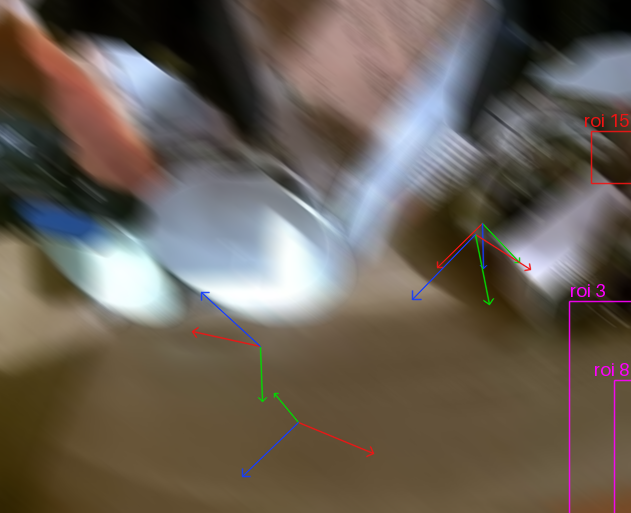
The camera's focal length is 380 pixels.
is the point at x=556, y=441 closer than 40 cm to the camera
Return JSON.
{"estimate": true}
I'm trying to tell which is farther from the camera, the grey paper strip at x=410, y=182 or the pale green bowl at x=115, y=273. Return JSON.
{"estimate": "pale green bowl"}
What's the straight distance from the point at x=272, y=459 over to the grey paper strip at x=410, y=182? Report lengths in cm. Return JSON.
{"estimate_cm": 21.0}
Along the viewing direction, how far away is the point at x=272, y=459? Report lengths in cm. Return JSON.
{"estimate_cm": 24.7}
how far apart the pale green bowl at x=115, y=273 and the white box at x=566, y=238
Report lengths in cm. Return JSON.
{"estimate_cm": 35.9}
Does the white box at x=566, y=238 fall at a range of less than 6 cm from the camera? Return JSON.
{"estimate": false}
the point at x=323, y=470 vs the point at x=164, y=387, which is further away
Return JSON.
{"estimate": "point at x=164, y=387"}
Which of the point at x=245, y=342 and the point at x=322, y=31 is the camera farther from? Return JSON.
{"estimate": "point at x=245, y=342"}
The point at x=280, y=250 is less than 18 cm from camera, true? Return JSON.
{"estimate": false}
